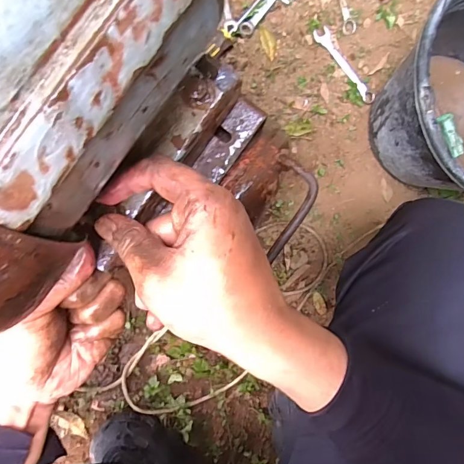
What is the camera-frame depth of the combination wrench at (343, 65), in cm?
62.9
